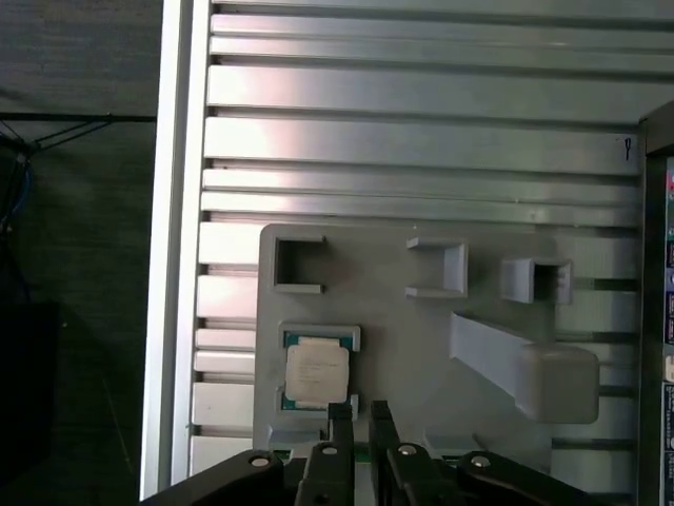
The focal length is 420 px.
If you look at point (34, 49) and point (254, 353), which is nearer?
point (254, 353)

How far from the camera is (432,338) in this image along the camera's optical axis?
30.4 cm

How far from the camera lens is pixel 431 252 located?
1.003ft

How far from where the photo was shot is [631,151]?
314mm

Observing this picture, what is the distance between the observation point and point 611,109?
31.5 centimetres

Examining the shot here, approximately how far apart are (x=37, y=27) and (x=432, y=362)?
4.861 ft

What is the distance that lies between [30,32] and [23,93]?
0.589ft

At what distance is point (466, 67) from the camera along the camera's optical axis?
0.317 metres

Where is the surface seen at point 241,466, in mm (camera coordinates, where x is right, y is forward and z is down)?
(-22, 99, 50)

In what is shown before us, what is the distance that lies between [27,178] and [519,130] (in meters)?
1.287

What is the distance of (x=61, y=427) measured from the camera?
1135 millimetres

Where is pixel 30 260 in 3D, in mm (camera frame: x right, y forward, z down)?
(-854, 1158, 10)

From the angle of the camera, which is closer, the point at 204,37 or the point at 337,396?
the point at 337,396

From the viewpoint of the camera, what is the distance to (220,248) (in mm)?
313

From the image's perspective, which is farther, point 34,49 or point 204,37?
point 34,49

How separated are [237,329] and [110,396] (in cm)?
104.1

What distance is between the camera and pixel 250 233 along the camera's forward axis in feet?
1.028

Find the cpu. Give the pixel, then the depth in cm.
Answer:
[317, 373], 28.8 cm
